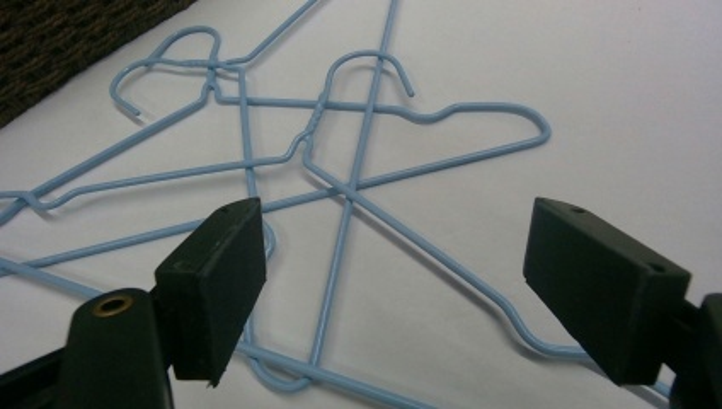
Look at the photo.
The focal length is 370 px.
Input: Which is nearest the camera out of the surface at [406, 355] and the surface at [334, 62]? Reply in plain English.
Output: Should be the surface at [406, 355].
Input: Which is nearer to us in this shot, the surface at [174, 345] or the surface at [130, 283]? Reply in plain English.
Output: Going with the surface at [174, 345].
Input: Give me the direct distance from the surface at [406, 355] to the surface at [174, 345]. A rough figure will do. Reply in plain English.
Output: Close to 11 cm.
Input: Which one is deeper in the image, the surface at [198, 351] or the surface at [305, 360]? Reply in plain English.
Output: It's the surface at [305, 360].
Input: Guess how far the surface at [562, 387] is from the lens. A rough figure will do. Reply in plain English.
Output: It's 15 cm away.
Input: How far off is the surface at [198, 351] from the surface at [334, 62]? A rough figure will do. Reply in plain English.
Output: I'd say 23 cm.
Input: How far is the surface at [130, 283] to the surface at [562, 387]? A rough figure will do. Reply in plain English.
Output: Straight line: 21 cm.
